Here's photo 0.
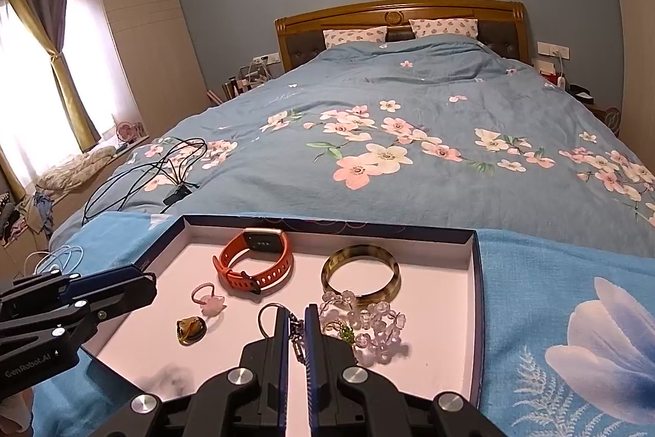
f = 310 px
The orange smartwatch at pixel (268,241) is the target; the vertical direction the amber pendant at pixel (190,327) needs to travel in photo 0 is up.
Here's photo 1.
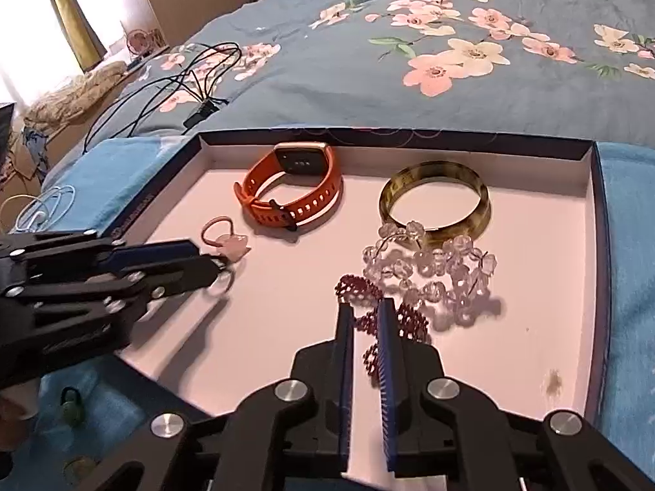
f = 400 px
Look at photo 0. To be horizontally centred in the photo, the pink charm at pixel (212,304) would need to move right.
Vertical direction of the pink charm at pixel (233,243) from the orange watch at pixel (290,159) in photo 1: down
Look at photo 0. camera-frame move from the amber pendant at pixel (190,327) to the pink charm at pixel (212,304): 1.4 centimeters to the right, 1.5 centimeters up and 1.9 centimeters forward
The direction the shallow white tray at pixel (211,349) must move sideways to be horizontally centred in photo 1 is right.
